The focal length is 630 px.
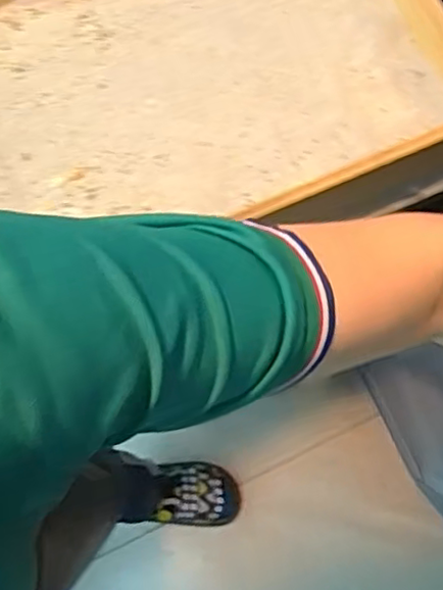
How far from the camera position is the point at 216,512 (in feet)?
4.506

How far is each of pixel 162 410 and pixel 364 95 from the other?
535 millimetres

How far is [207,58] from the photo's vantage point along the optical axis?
71.6 cm

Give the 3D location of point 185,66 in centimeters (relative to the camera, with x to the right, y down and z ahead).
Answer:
(-4.2, -26.6, 71.5)

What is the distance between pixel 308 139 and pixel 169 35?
22.1cm

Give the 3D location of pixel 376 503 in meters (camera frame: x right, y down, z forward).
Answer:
(0.332, 0.423, 1.396)

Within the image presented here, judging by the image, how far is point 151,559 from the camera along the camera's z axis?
57.58 inches

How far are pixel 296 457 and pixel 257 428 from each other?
104 mm

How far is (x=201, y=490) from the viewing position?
4.547 ft

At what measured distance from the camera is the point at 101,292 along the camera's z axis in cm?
22.3

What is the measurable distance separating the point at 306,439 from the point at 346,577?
27.0cm

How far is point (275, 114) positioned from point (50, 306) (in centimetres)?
52.7

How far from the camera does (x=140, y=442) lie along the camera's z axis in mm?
1442

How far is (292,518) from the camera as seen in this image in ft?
4.725

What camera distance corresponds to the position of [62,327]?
213 millimetres

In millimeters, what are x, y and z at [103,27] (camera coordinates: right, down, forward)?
(-142, -325, 750)

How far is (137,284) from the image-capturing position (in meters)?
0.232
